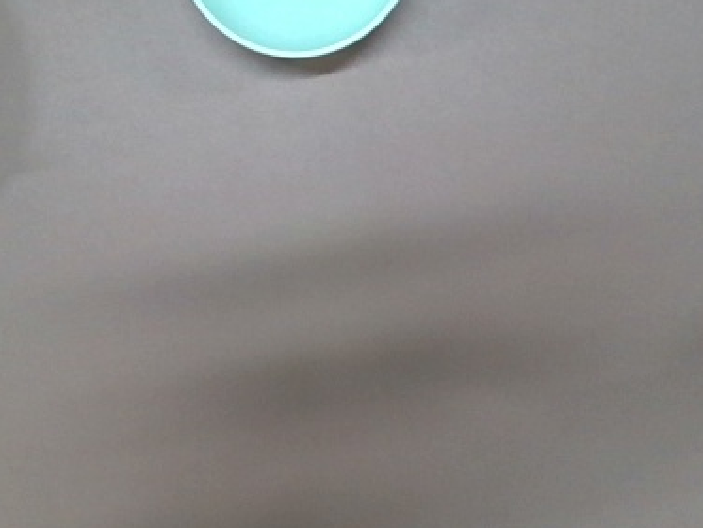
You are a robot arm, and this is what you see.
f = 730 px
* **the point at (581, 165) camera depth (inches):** 18.8
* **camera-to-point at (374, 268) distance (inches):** 19.1
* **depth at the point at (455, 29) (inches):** 18.1
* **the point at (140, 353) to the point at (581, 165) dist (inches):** 12.5
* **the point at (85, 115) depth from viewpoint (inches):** 18.0
